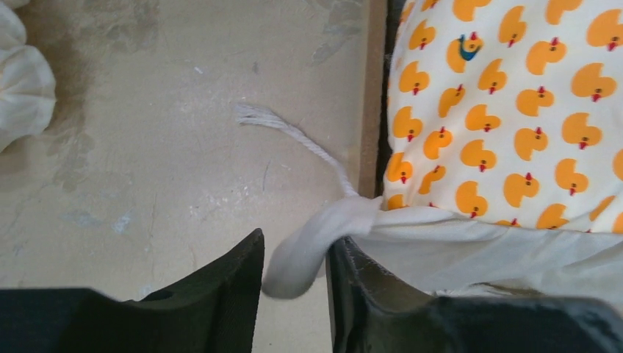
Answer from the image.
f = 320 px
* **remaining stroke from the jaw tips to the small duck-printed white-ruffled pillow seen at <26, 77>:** 6 inches.
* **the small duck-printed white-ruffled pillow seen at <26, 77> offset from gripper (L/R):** Left by 9 inches.
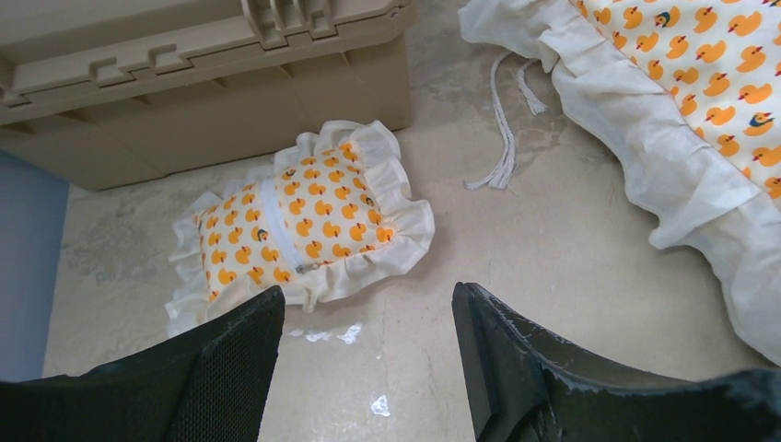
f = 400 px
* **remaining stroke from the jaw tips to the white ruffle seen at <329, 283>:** 5 inches.
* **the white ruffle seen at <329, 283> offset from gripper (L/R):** Left by 2 inches.
